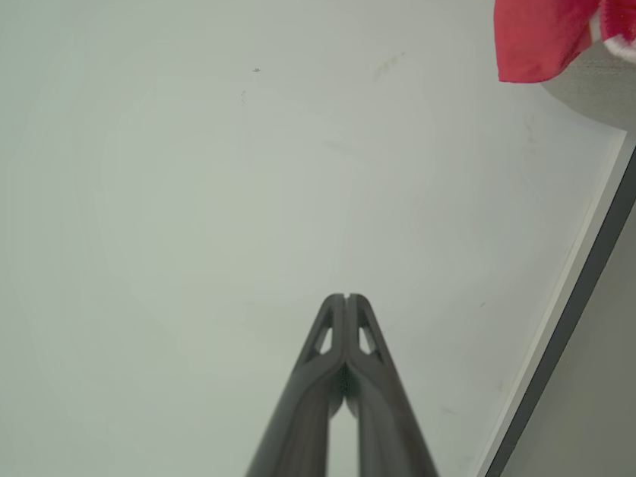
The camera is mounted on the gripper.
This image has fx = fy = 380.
### Does the jersey @ (x=548, y=24) sit beyond the 130 millimetres mark from the camera?
yes

### How much is the distance from the jersey @ (x=548, y=24) to pixel (x=158, y=262)? No need to be exact.
593 millimetres

### Please report the distance between the lens and pixel (x=158, y=262). No need to be exact.
619 millimetres

### what is distance of pixel (x=235, y=9) to the camera
No need to be exact.
486 millimetres

### I want the one farther from the camera, pixel (x=101, y=73) or pixel (x=580, y=67).
pixel (x=101, y=73)

### the depth at pixel (x=203, y=171)? No need to be exact.
562 millimetres

### Is pixel (x=626, y=430) less than 210 millimetres away from where the picture was taken?
no

